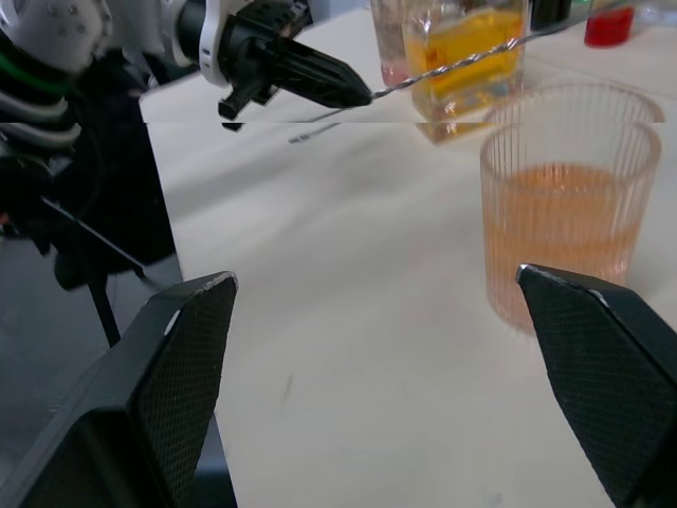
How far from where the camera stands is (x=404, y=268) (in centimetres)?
27.4

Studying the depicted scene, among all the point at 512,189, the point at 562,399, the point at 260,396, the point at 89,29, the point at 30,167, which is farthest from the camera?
the point at 30,167

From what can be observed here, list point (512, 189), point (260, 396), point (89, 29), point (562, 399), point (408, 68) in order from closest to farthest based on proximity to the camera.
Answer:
point (562, 399)
point (512, 189)
point (260, 396)
point (89, 29)
point (408, 68)

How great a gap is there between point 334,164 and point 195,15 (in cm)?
16.8

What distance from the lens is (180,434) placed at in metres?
0.07

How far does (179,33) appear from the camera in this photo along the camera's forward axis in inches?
11.05

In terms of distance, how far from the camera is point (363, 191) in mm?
349

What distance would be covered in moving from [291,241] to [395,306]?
0.350 ft

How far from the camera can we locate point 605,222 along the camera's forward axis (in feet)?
0.57

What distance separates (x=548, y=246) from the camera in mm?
182

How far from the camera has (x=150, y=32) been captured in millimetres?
284

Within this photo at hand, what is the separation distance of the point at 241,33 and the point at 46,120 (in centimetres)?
16.1

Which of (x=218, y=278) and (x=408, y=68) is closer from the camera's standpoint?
(x=218, y=278)

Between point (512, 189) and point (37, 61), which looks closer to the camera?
point (512, 189)

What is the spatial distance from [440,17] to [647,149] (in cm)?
22.8

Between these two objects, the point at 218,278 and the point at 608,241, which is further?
the point at 608,241

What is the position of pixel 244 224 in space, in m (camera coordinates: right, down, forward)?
(-0.080, -0.021, 0.354)

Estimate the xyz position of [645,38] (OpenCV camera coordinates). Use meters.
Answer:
(0.312, -0.214, 0.417)

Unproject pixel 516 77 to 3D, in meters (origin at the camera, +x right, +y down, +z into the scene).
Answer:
(0.159, -0.153, 0.367)

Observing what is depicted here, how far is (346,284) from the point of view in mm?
276

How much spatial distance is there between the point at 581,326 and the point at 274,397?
18.3 cm

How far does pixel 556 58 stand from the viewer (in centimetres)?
43.7

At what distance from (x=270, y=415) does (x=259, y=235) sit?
0.514ft
